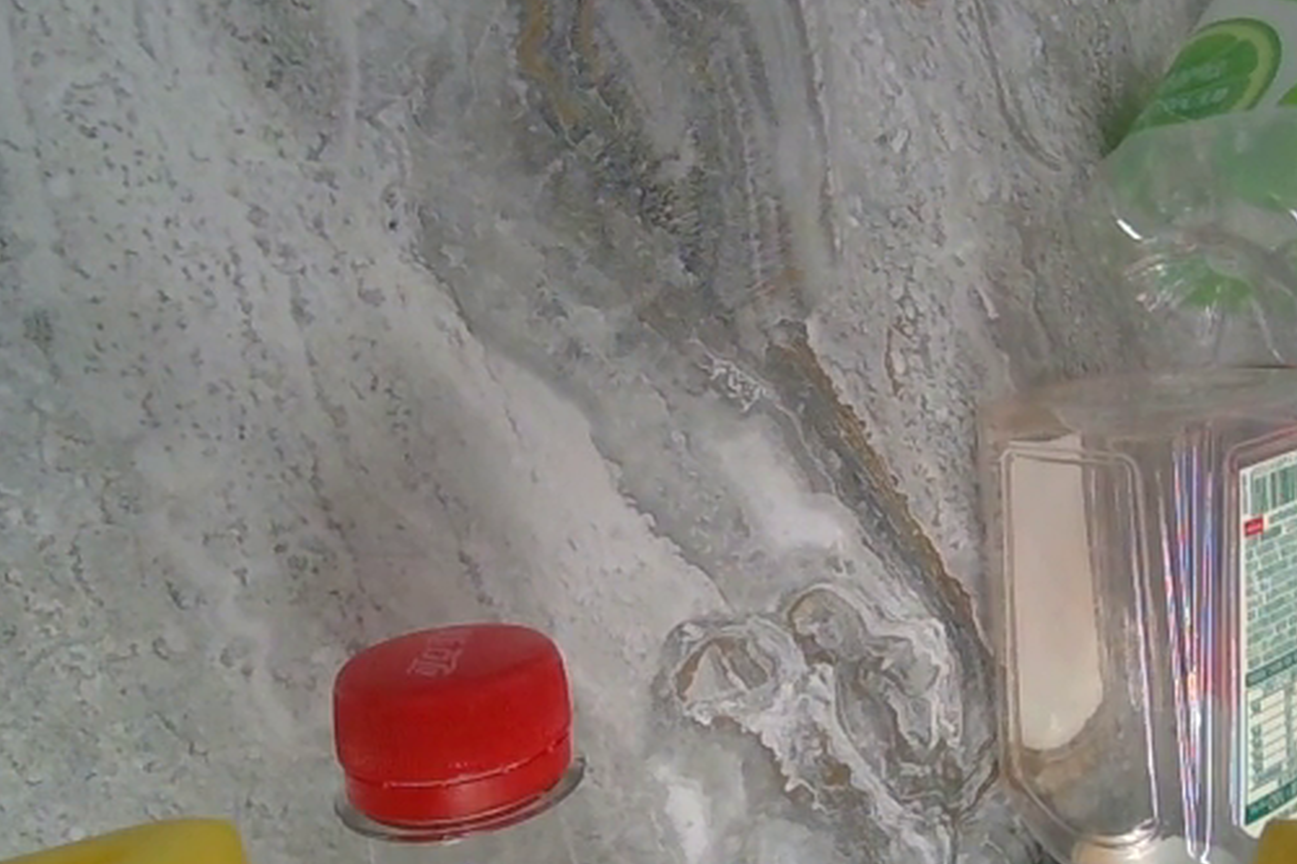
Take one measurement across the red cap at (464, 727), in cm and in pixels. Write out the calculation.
Real size ≈ 3.0 cm
Edges: (335, 737), (573, 719)
Size in the image = √((573 − 335)² + (737 − 719)²) = 239 px
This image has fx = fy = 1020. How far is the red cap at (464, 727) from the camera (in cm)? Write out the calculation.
Distance from the camera = focal length × real size ÷ size in the image = 1020 × 3.0 ÷ 239 = 12.8 cm
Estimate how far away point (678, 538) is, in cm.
18.8
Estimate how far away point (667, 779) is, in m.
0.192
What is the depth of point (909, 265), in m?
0.212
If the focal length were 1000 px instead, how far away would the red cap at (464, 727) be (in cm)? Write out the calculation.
Distance from the camera = focal length × real size ÷ size in the image = 1000 × 3.0 ÷ 239 = 12.6 cm
